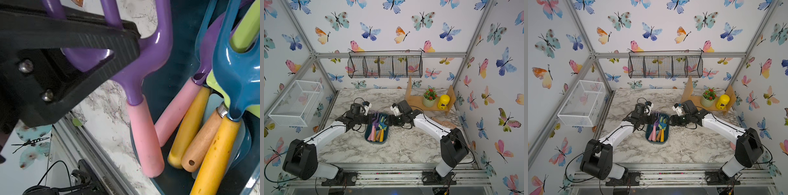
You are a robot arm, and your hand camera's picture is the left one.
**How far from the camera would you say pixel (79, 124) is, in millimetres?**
The depth is 594 millimetres.

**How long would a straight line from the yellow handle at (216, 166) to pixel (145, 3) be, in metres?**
Around 0.268 metres, point to point.

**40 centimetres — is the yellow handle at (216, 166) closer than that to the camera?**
yes

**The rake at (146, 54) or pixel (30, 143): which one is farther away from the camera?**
Farther: pixel (30, 143)

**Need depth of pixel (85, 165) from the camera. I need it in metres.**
It's 0.536 metres away.

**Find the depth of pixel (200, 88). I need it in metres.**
The depth is 0.226 metres.

